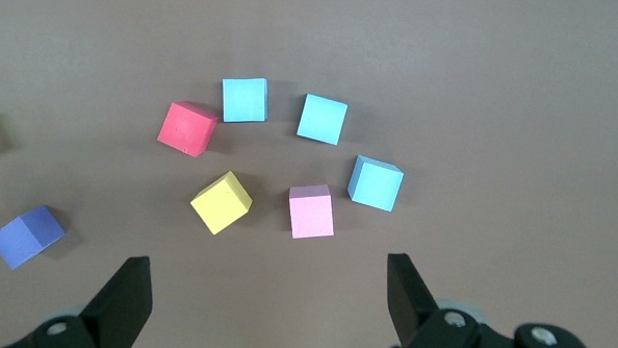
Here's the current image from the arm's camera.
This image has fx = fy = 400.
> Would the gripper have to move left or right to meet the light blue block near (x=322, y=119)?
right
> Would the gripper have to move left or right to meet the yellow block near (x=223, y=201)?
left
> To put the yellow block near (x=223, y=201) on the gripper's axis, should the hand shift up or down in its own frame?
Down.
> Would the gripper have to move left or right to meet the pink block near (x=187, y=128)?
left
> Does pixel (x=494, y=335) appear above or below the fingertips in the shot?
Below.
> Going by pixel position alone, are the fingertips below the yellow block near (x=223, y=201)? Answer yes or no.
Yes.
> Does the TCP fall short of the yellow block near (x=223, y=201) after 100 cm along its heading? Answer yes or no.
No.
